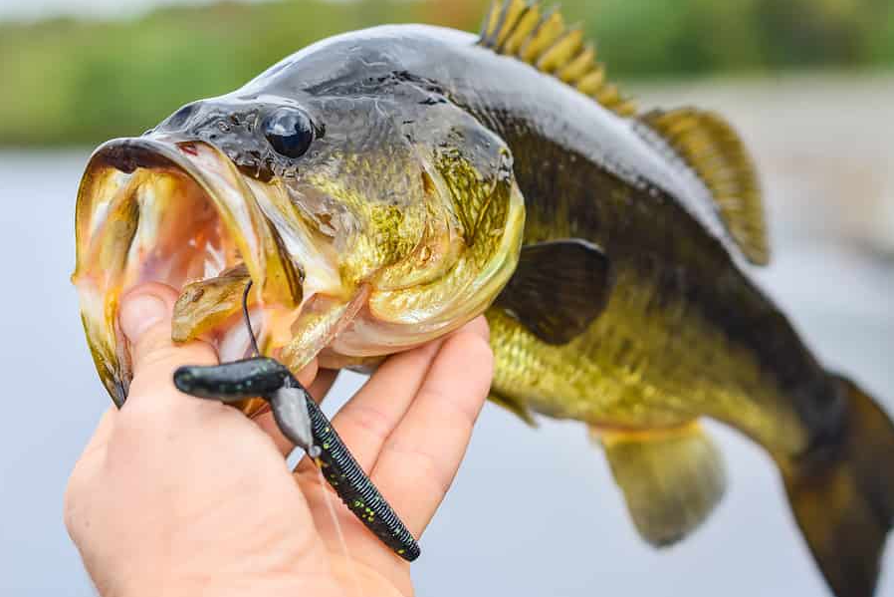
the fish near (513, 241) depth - 57.8 cm
